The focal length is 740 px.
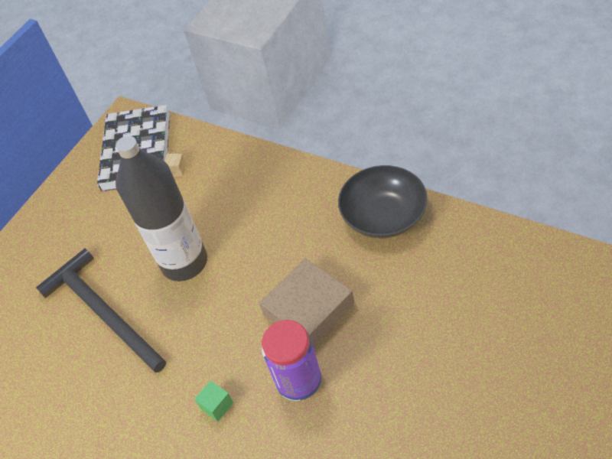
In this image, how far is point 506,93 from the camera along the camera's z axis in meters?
2.728

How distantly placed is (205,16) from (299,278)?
5.429ft

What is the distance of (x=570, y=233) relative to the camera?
125.8 centimetres

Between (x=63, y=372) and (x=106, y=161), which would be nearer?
(x=63, y=372)

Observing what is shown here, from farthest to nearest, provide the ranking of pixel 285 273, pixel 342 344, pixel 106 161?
pixel 106 161, pixel 285 273, pixel 342 344

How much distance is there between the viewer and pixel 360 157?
104.13 inches

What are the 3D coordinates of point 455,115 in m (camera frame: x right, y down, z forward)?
(0.542, -0.412, 2.699)

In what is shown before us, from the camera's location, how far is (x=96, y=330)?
127.9 cm

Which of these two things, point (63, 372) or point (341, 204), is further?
point (341, 204)

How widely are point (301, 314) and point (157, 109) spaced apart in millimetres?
609

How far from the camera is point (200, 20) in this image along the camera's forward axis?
261.2 centimetres

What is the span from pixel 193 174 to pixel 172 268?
0.824ft

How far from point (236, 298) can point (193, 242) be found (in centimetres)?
12.1

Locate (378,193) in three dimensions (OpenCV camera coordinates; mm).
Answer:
(132, -65, 1362)

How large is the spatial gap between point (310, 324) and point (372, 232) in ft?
0.734

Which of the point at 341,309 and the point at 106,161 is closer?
the point at 341,309

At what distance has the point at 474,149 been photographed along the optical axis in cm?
259.3

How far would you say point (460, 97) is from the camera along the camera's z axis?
275.0 cm

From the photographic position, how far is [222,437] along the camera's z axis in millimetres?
1132

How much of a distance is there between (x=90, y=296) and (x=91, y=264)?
93 mm

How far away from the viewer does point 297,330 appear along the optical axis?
106.8 cm

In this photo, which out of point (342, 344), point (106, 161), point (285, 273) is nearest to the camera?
point (342, 344)

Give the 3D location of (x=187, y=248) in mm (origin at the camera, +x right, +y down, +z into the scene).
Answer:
(-200, 32, 1257)
